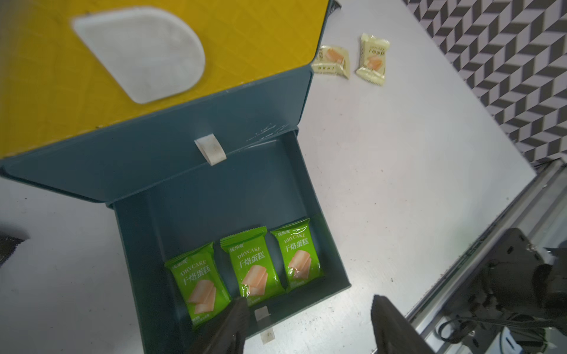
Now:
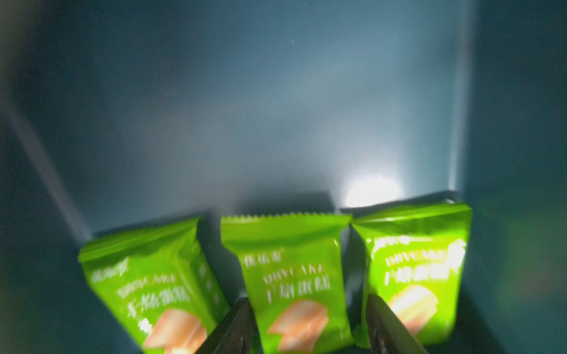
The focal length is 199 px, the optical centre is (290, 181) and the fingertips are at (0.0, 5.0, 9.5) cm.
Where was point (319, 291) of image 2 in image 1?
[260, 259]
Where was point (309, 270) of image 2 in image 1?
[255, 250]
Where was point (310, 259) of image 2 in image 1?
[254, 245]
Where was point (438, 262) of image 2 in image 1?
[303, 238]
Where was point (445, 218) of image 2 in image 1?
[302, 222]
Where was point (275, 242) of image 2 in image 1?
[240, 242]
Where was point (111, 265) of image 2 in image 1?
[179, 261]
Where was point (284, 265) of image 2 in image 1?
[245, 249]
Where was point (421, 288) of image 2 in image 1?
[302, 251]
